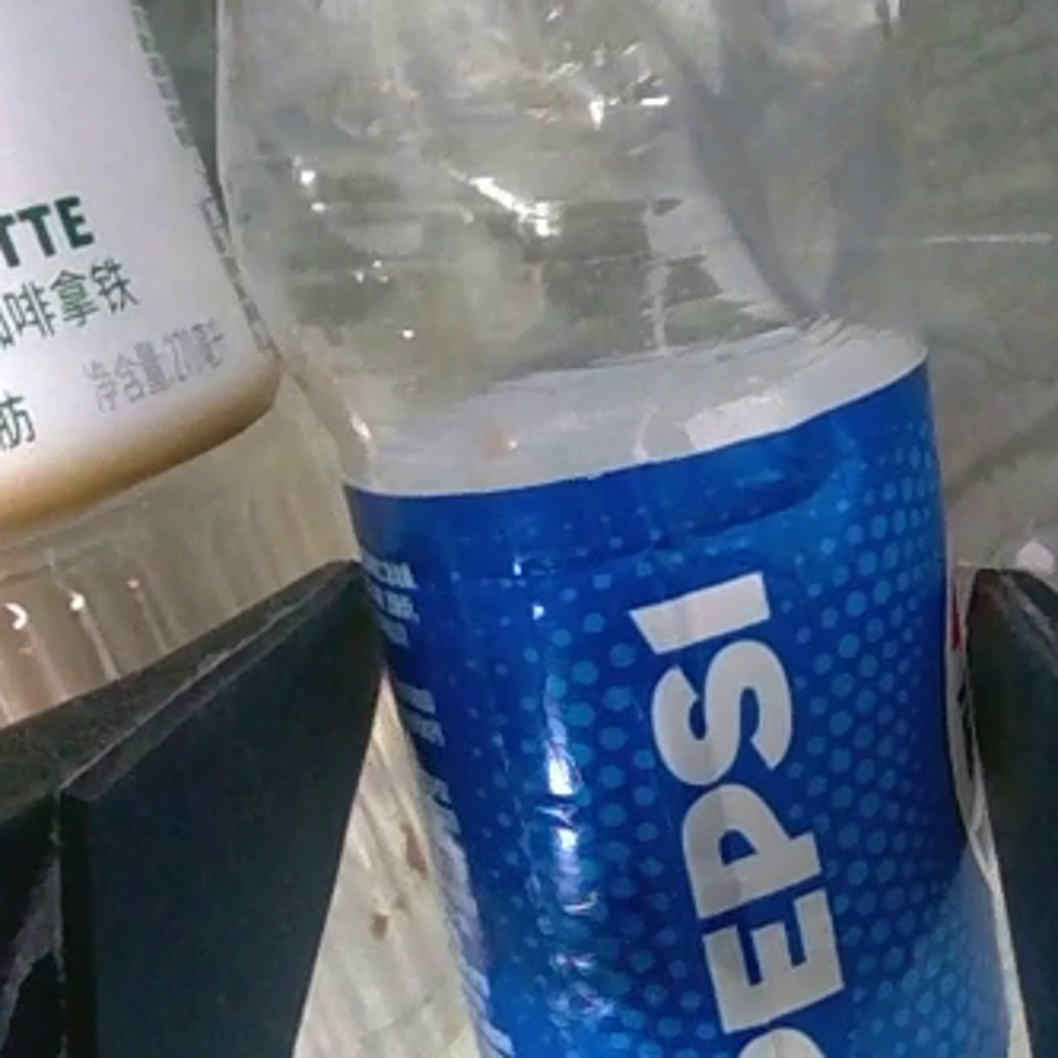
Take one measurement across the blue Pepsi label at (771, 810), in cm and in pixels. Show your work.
Actual size ≈ 5.0 cm
Edge pixels: (444, 880), (963, 770)
Size in the image = √((963 - 444)² + (880 - 770)²) = 531 px
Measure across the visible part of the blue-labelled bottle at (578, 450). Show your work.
Actual size ≈ 5.3 cm
Edge pixels: (347, 482), (926, 403)
Size in the image = √((926 - 347)² + (482 - 403)²) = 584 px
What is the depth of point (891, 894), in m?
0.125
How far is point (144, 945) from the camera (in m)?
0.092
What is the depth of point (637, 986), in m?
0.120
